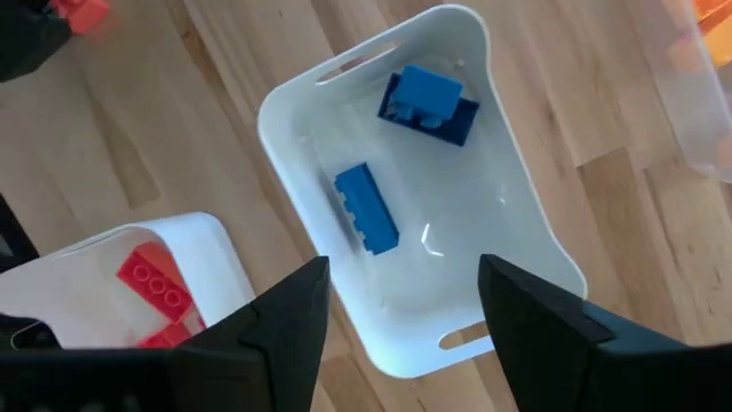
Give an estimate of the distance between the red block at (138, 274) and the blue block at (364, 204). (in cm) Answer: 19.5 cm
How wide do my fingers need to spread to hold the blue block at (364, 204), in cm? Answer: 2.2 cm
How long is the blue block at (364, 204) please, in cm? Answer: 6.4 cm
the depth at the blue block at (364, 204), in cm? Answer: 26.3 cm
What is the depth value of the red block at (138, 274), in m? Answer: 0.299 m
